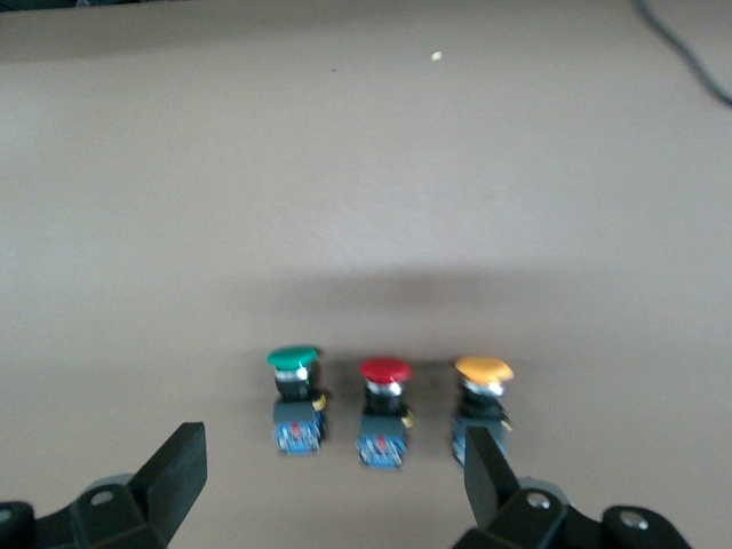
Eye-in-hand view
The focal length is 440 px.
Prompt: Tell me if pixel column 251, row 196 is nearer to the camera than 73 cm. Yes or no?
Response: yes

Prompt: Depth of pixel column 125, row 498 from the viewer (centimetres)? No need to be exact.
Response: I'd estimate 11 cm.

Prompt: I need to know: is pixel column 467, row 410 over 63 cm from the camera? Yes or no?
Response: no

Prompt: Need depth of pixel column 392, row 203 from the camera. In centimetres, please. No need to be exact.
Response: About 35 cm.

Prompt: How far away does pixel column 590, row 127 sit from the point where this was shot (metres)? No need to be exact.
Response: Maybe 0.33 m.

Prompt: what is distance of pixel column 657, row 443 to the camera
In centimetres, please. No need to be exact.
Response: Roughly 34 cm.

